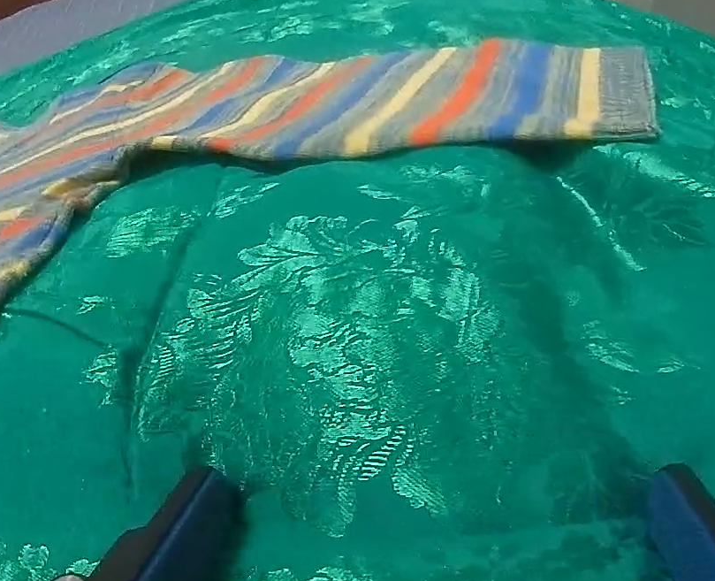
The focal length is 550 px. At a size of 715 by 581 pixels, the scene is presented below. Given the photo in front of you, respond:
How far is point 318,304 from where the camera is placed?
0.137 meters

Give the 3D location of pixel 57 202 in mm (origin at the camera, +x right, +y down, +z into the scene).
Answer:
(-133, -39, 213)

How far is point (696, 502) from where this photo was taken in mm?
72

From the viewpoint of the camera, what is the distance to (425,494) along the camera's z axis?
0.092 metres

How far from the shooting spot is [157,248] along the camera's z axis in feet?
0.568

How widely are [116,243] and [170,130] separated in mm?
99

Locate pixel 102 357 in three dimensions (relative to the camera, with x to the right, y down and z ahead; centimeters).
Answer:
(-6.9, 1.7, 13.4)

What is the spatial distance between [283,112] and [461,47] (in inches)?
4.23

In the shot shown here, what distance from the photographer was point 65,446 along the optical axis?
4.43 inches

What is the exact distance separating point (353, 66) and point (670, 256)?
8.18 inches

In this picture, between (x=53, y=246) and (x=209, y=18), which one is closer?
(x=53, y=246)

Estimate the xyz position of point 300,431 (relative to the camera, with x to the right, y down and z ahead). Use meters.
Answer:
(-0.012, 0.028, 0.108)

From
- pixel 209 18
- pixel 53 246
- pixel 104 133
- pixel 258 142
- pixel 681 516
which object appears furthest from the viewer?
pixel 209 18

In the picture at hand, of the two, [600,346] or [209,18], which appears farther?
[209,18]

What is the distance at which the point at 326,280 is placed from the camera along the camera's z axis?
0.144 m

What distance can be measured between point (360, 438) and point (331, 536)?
0.84 inches

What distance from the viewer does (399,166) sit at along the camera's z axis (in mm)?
184

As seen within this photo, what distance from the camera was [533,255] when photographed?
0.137 m

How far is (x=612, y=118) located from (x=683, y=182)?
0.154ft

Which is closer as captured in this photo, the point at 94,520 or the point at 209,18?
the point at 94,520

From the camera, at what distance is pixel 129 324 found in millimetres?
143

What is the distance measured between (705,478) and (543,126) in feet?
0.448

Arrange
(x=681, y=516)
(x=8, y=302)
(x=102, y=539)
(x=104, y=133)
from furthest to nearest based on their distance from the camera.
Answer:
(x=104, y=133), (x=8, y=302), (x=102, y=539), (x=681, y=516)
